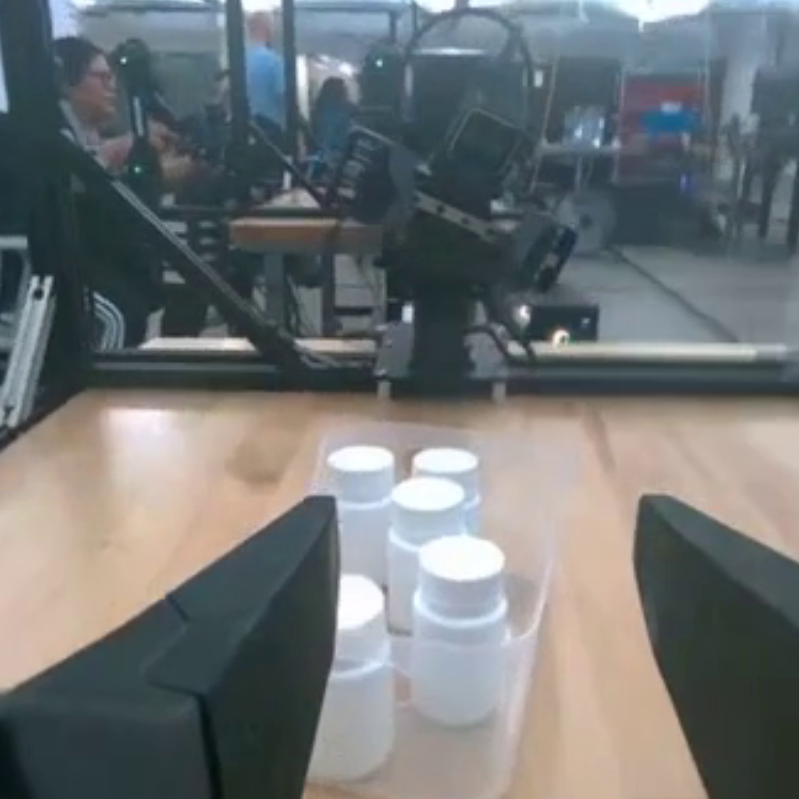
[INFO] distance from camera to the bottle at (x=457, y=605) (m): 0.320
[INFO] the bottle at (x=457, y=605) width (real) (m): 0.039
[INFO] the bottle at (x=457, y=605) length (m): 0.079
